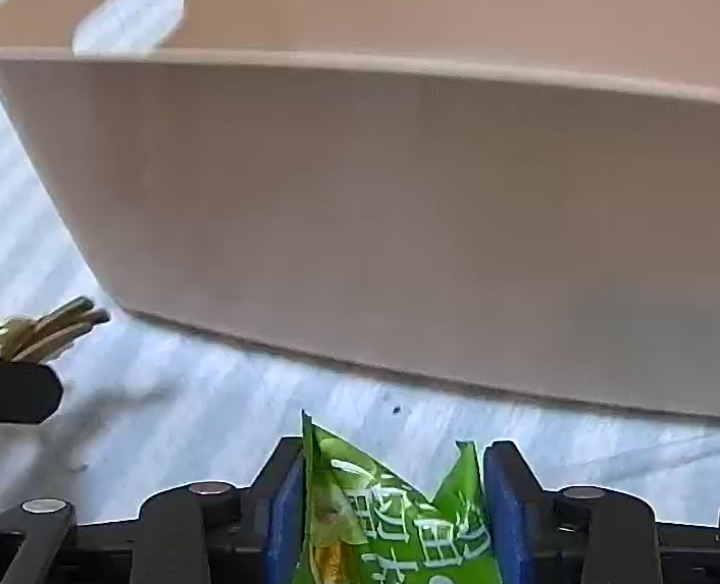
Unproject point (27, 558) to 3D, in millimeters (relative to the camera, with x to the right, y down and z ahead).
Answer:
(-38, 30, 78)

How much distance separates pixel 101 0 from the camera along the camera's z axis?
26.5 centimetres

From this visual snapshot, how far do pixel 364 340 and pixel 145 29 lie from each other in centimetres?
29.0

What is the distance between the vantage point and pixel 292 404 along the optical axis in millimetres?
235

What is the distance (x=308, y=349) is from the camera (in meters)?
0.236

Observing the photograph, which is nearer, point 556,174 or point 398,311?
point 556,174

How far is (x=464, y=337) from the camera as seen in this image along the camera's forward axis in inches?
8.05

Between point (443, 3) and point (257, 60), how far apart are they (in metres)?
0.209

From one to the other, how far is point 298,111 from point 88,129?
0.216 feet

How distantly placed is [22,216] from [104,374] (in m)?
0.107

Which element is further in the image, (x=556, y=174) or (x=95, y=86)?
(x=95, y=86)

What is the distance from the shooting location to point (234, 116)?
16.7cm

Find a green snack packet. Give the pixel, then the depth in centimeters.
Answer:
[392, 551], 12.6 centimeters

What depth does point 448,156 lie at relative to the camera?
15.7cm

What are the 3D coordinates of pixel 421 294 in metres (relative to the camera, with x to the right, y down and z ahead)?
(0.016, 0.001, 0.196)

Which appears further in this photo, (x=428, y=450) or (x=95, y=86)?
(x=428, y=450)

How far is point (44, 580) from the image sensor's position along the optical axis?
7.5 centimetres

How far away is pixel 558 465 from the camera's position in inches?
8.15
